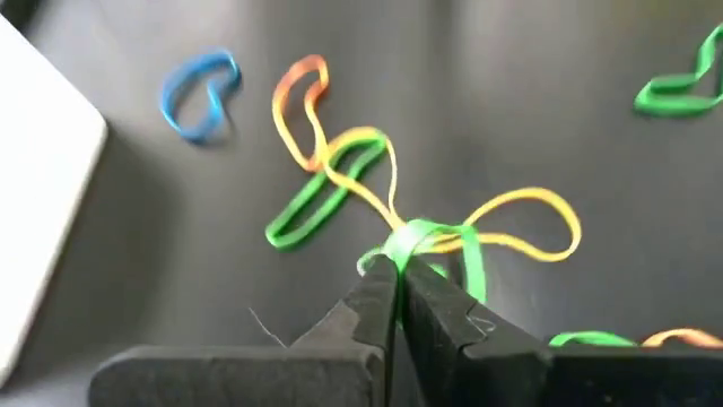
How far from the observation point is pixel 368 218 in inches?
7.44

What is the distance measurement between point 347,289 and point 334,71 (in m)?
0.137

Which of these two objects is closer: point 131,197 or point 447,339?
point 447,339

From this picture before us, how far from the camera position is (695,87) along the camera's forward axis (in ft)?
0.634

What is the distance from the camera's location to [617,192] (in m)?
0.177

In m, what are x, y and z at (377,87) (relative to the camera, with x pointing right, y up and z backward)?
(0.008, 0.072, -0.222)

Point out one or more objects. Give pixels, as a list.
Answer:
- yellow band [514, 221]
- green rubber band [424, 244]

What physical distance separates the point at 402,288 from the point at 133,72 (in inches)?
10.42

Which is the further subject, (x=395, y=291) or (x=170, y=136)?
(x=170, y=136)

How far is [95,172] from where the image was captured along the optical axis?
0.739 ft

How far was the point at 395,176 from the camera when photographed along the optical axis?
0.643ft

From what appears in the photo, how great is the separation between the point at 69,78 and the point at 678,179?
0.385 metres

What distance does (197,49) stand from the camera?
0.842 ft

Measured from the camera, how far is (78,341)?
0.602 ft

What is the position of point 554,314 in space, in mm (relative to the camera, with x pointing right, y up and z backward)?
(83, -47, -160)

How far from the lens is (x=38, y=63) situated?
0.190 meters

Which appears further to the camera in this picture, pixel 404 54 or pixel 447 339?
pixel 404 54

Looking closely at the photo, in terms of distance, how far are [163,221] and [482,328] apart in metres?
0.195
